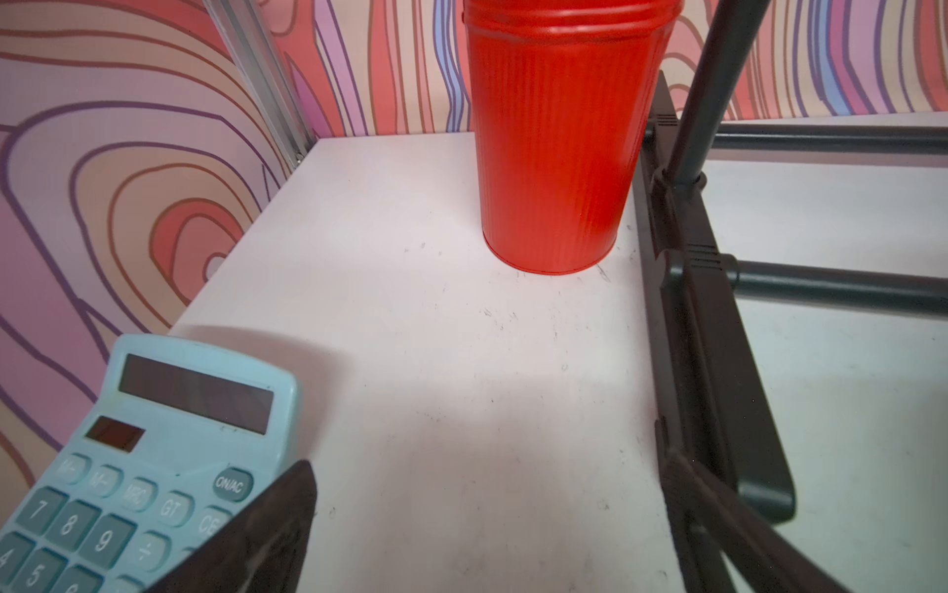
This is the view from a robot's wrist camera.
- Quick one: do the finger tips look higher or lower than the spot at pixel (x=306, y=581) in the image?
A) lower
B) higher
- B) higher
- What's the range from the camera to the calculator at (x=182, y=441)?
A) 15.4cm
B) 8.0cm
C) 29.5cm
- A) 15.4cm
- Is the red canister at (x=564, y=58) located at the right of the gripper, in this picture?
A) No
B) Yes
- B) Yes
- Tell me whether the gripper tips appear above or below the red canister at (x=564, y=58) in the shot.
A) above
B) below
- B) below
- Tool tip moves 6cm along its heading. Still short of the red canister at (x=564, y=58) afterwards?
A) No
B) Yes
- B) Yes
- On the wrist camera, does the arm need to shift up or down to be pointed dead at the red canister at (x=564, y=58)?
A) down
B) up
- B) up
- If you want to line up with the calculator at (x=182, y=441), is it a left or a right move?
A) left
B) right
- A) left
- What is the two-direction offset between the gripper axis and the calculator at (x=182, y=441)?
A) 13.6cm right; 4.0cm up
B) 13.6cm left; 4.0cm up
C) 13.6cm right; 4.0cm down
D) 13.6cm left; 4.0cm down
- D) 13.6cm left; 4.0cm down
